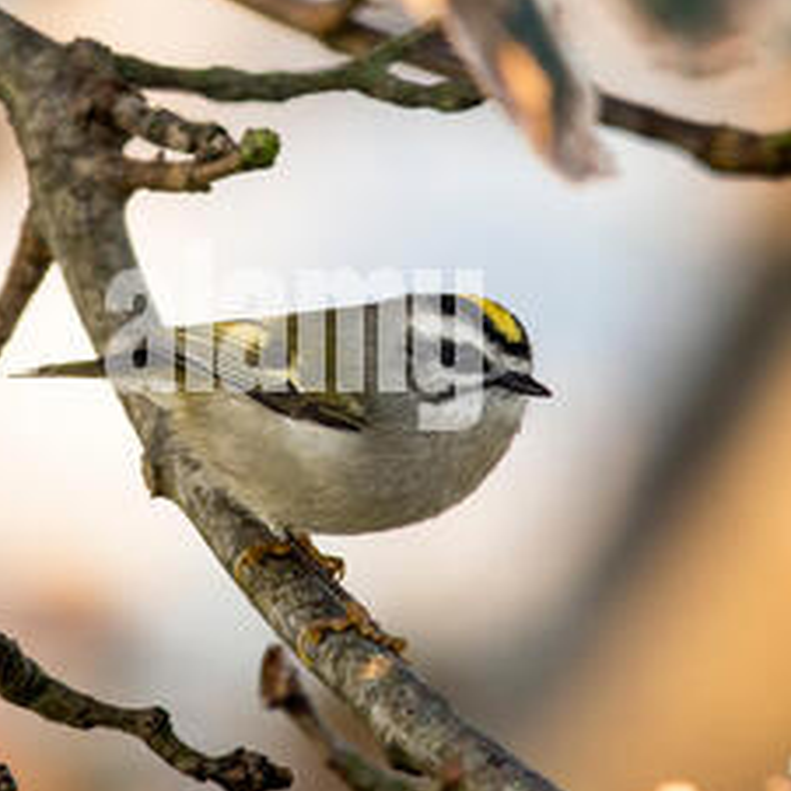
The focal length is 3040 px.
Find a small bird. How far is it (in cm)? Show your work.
Location: (334, 407)
Endpoints: (26, 372), (544, 393)
Apparent size = sqrt((544 - 26)**2 + (393 - 372)**2) = 518 px
Physical size ~ 9.9 cm
Distance from the camera = focal length * physical size / apparent size = 3040 * 9.9 / 518 = 58.1 cm
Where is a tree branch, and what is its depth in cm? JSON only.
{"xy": [89, 264], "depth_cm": 43.9}
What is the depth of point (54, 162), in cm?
44.2
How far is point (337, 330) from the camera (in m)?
0.615
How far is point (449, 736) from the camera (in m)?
0.370
